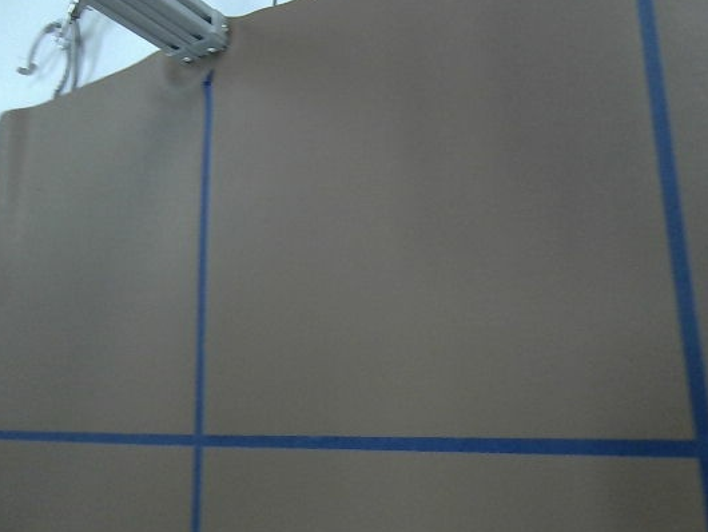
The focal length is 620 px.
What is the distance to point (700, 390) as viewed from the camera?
0.346 meters

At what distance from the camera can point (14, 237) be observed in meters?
0.759

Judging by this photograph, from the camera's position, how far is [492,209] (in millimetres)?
436

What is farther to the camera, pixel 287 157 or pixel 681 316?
pixel 287 157

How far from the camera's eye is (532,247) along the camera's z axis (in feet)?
1.361

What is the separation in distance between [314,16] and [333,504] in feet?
1.368

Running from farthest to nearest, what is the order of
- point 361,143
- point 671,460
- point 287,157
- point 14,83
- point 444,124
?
1. point 14,83
2. point 287,157
3. point 361,143
4. point 444,124
5. point 671,460

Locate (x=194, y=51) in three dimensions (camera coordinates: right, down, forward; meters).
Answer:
(-0.157, -0.211, 0.611)

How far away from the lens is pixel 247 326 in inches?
21.13

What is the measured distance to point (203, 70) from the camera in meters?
0.627

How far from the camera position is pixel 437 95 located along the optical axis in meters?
0.477

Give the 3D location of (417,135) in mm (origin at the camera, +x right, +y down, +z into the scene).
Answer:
(50, -102, 481)

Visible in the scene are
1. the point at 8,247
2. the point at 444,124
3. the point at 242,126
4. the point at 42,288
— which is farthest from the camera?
the point at 8,247

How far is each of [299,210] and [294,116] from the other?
0.293 feet

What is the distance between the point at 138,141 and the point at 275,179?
0.204 meters

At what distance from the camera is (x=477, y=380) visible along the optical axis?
41.8 centimetres

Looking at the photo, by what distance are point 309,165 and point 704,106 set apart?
11.87 inches

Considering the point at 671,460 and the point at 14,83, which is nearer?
the point at 671,460

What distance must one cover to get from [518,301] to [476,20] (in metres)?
0.221

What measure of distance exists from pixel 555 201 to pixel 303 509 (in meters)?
0.293

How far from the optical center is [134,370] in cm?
60.3

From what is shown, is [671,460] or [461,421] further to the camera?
[461,421]

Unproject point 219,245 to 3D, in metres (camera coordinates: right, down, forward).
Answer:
(-0.123, -0.019, 0.572)
